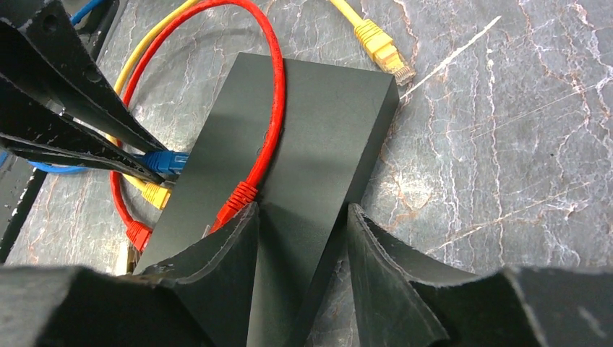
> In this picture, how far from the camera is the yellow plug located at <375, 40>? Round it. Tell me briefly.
17 centimeters from the camera.
